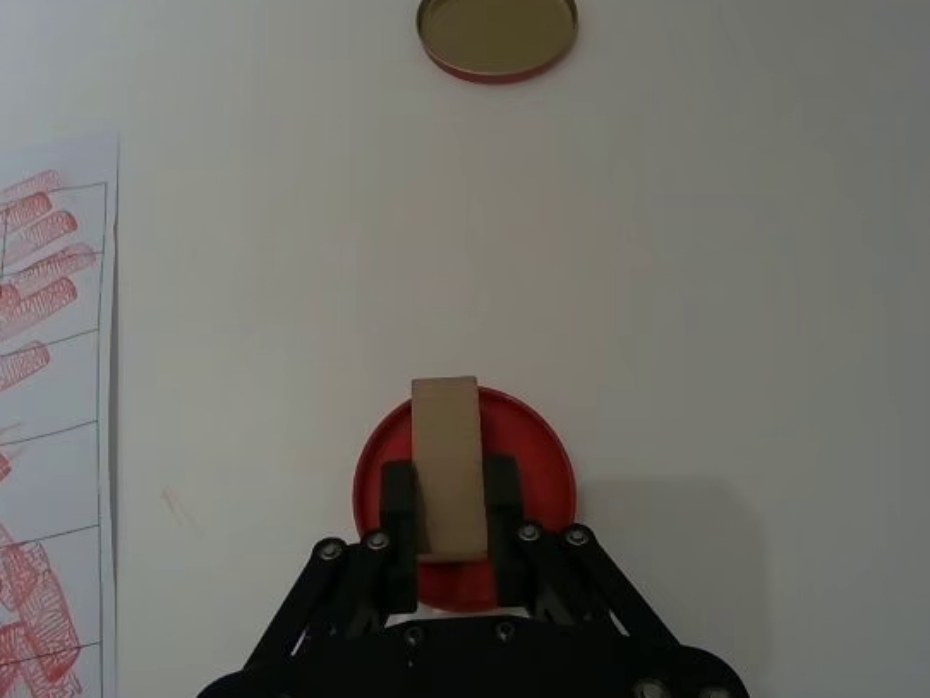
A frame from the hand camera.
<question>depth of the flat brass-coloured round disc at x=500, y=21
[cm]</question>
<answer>28.2</answer>
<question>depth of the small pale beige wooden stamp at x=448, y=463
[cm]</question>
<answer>15.9</answer>
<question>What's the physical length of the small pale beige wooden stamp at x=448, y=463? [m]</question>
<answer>0.043</answer>
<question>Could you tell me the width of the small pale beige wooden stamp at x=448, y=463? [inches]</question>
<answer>0.6</answer>
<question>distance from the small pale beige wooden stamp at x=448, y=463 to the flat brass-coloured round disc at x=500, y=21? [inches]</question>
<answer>7.9</answer>
